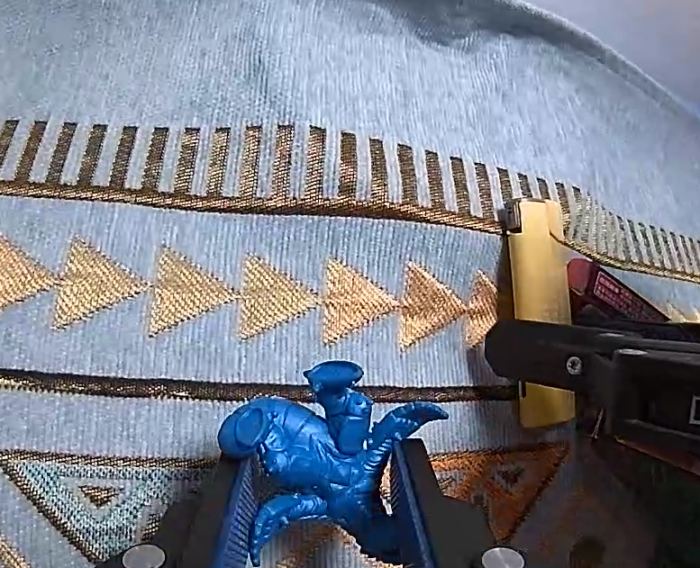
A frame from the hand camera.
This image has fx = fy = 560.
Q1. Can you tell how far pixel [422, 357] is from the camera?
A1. 17.1 centimeters

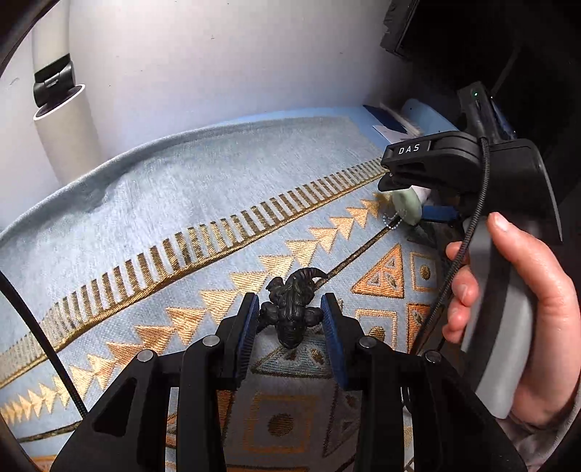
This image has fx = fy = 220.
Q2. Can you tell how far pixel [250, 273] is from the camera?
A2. 15.8 centimeters

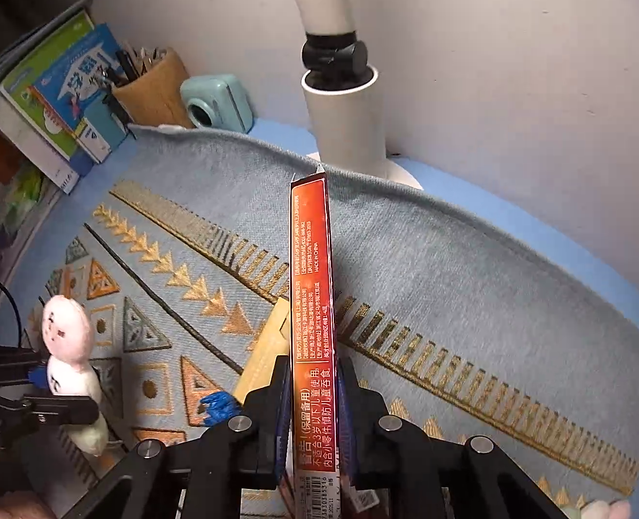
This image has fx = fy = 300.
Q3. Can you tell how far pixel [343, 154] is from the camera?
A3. 18.1 centimeters

